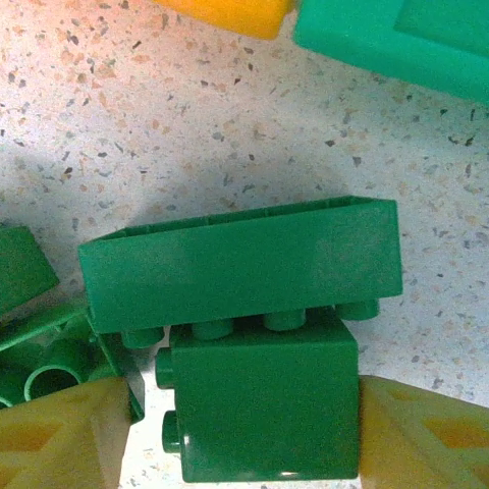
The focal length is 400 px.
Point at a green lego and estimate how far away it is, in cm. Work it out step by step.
Pixel: (267, 397)
Endpoints: (175, 398), (357, 392)
Size in the image = √((357 − 175)² + (398 − 392)²) = 182 px
Real size ≈ 3.8 cm
Depth = focal length × real size ÷ size in the image = 400 × 3.8 ÷ 182 = 8.4 cm
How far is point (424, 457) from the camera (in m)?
0.058
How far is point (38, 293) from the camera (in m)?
0.103
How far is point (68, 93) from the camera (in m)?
0.105
